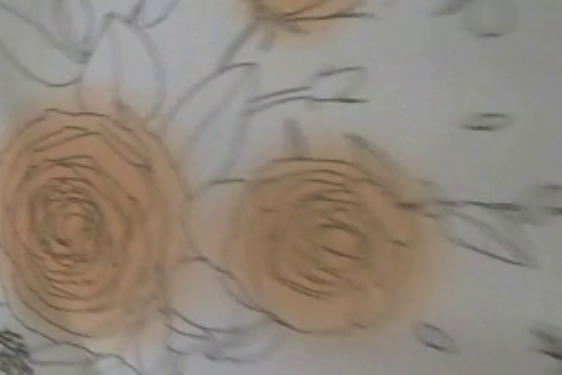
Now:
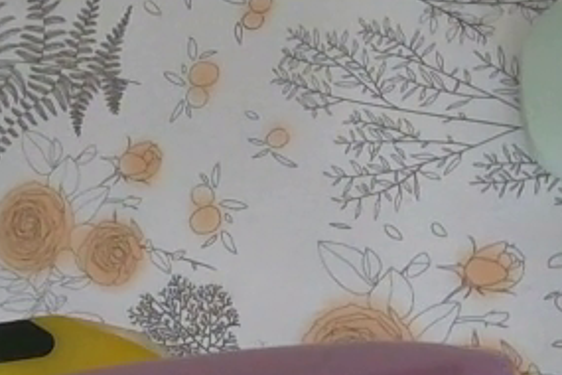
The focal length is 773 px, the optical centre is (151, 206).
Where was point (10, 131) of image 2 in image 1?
out of view
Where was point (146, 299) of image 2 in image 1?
out of view
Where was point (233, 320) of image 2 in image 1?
out of view
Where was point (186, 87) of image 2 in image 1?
out of view
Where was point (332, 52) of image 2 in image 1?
out of view
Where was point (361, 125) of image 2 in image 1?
out of view
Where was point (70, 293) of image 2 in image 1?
out of view
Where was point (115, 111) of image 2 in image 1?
out of view
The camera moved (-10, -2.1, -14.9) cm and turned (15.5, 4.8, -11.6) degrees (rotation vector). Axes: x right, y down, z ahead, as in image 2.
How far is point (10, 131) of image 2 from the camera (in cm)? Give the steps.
In image 1: out of view, so can't triangulate
Estimated depth ≈ 35.1 cm
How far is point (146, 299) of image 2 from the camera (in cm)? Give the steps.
In image 1: out of view, so can't triangulate
Estimated depth ≈ 30.9 cm
